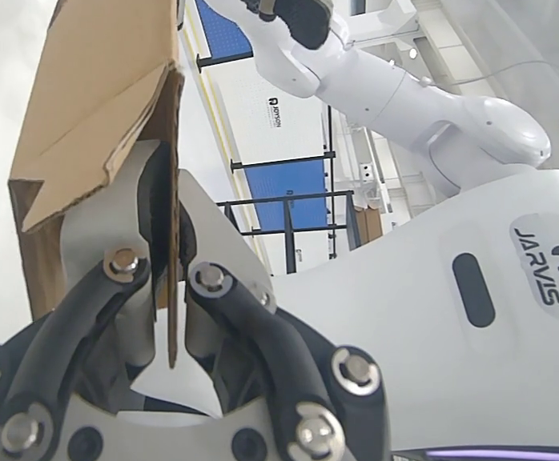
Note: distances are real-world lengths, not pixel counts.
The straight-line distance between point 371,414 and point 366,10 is 678 cm.
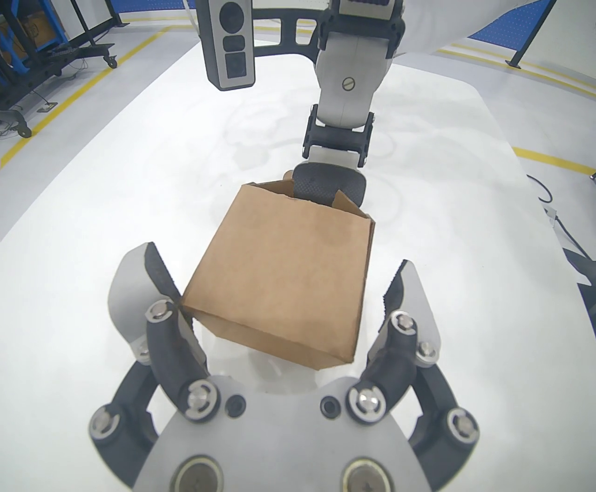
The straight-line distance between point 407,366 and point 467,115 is 49 cm.
